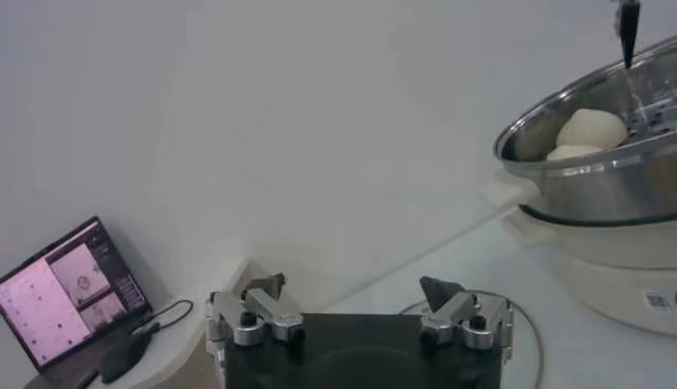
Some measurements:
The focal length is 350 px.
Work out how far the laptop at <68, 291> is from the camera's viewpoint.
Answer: around 0.798 meters
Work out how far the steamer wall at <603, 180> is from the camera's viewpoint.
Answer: around 0.302 meters
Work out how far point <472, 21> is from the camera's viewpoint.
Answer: around 0.638 meters
